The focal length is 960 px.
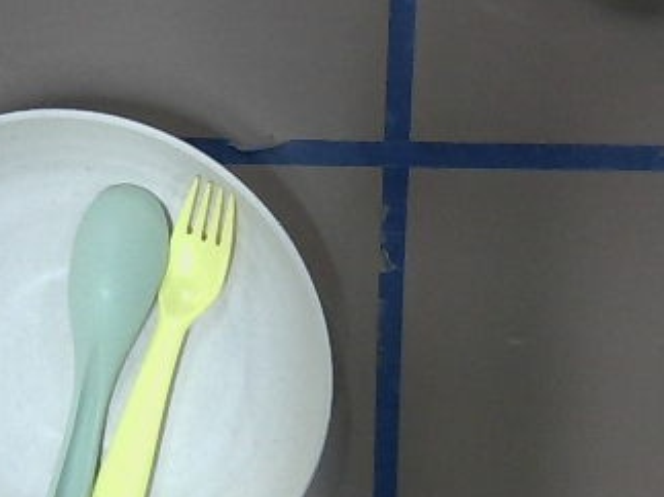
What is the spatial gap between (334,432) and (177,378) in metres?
0.068

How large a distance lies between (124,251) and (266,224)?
5.6 cm

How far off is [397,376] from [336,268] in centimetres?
5.1

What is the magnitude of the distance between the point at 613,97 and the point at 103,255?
0.655ft

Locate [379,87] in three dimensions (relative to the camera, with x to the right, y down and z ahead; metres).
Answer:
(0.017, -0.060, 0.366)

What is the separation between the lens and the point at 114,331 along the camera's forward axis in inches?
14.39

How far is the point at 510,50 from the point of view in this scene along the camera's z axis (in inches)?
14.30

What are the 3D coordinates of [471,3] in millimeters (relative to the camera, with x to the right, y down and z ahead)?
(51, -90, 360)

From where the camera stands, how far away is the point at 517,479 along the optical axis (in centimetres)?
39.4

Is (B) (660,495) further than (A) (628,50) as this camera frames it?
Yes

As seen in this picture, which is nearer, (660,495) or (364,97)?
(364,97)

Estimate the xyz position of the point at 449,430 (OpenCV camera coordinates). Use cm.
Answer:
(4.8, 7.4, 39.0)

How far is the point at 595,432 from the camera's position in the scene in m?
0.390

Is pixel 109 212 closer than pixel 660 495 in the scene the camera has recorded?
Yes

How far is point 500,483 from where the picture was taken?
0.394 m

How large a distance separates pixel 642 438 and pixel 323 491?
131mm

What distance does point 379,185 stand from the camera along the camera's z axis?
37.3 centimetres

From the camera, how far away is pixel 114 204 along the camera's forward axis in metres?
0.363

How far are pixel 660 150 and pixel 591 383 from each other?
9.4cm

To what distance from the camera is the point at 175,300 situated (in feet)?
1.211

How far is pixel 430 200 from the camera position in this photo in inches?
14.70
